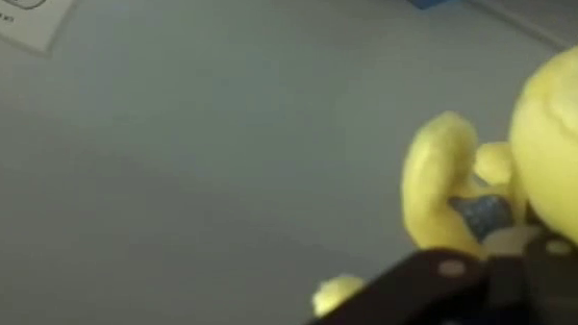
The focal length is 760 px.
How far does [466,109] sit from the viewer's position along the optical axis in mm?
615

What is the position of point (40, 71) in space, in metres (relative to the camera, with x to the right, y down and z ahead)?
(-0.162, -0.062, 0.547)

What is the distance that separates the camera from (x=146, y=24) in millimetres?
566

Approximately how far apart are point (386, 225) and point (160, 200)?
165 millimetres

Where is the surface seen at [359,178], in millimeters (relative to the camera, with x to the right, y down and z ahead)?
(55, 12, 586)

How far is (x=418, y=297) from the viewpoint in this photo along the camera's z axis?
0.367ft

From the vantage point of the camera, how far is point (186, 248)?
0.552 m

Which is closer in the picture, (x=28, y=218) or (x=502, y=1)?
(x=28, y=218)

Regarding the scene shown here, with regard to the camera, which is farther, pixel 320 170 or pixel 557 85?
pixel 320 170

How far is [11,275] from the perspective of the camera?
52.9cm

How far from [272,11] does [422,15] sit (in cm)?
12.5

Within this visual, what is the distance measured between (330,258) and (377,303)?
0.464 meters

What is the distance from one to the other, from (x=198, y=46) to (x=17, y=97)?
122 mm

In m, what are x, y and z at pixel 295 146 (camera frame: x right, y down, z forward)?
(0.006, -0.012, 0.578)

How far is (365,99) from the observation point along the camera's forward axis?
23.44 inches

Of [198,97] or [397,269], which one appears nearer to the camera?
[397,269]

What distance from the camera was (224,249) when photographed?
557 mm

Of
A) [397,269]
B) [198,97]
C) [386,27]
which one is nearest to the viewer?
[397,269]

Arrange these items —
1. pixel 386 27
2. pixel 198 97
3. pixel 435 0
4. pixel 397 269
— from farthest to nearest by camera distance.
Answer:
1. pixel 386 27
2. pixel 198 97
3. pixel 435 0
4. pixel 397 269

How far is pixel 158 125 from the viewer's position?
55.9cm

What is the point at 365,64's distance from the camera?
0.600 metres

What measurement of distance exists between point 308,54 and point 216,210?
13.7 centimetres

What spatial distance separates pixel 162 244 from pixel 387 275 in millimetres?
443
